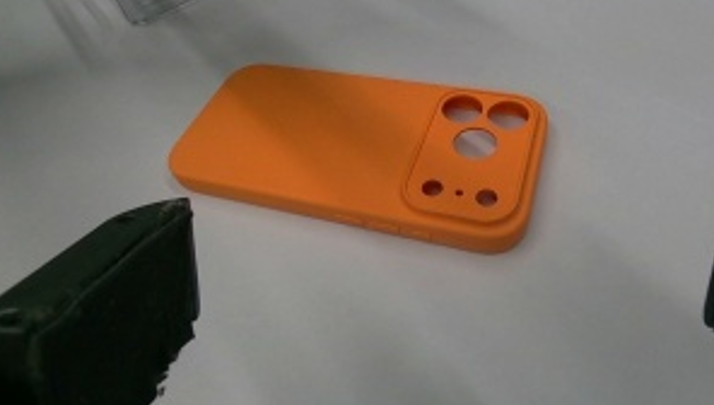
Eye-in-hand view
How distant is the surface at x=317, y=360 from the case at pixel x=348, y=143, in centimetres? I get 8.7 centimetres.
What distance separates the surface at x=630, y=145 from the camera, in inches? Maybe 8.0 inches.
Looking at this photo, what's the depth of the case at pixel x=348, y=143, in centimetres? That's 21.7 centimetres.
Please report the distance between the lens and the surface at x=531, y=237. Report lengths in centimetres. 18.7 centimetres.
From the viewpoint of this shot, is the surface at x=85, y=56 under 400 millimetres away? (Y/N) Y.
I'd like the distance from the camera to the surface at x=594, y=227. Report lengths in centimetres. Roughly 18.4 centimetres.
